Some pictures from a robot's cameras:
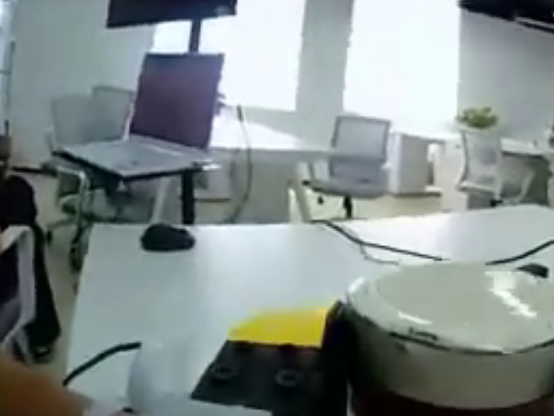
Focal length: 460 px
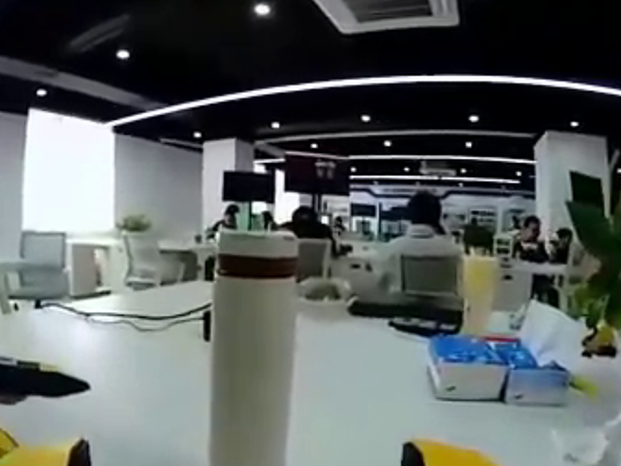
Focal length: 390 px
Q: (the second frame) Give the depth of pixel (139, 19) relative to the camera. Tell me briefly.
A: Measured from the camera, pixel (139, 19) is 310.0 cm away.
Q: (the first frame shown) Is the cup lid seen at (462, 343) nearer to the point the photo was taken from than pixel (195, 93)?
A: Yes.
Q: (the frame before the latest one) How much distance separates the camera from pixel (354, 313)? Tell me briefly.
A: Pixel (354, 313) is at a depth of 10.1 cm.
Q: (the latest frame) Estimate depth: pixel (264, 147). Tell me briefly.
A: In camera coordinates, pixel (264, 147) has a depth of 639.5 cm.
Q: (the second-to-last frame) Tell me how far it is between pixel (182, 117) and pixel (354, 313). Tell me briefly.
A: distance from pixel (182, 117) to pixel (354, 313) is roughly 103.6 cm
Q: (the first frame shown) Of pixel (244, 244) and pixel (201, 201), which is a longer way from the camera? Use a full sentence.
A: Of the pair pixel (244, 244) and pixel (201, 201), the one farther out is pixel (201, 201).
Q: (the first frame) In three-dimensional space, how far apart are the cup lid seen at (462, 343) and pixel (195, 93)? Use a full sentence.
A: Pixel (195, 93) lies at a distance from the cup lid seen at (462, 343) of about 103.8 cm.
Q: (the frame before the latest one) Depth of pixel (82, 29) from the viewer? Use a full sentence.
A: From the look of it, pixel (82, 29) is 407.3 cm from the camera.
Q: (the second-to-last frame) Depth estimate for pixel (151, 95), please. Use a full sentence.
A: The estimated depth of pixel (151, 95) from the camera is 116.7 cm.
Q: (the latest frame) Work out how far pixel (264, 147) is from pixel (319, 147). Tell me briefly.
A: Going straight from pixel (264, 147) to pixel (319, 147) covers 90.7 cm.
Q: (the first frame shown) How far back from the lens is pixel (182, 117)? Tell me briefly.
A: Pixel (182, 117) appears at a camera distance of 108.0 cm.
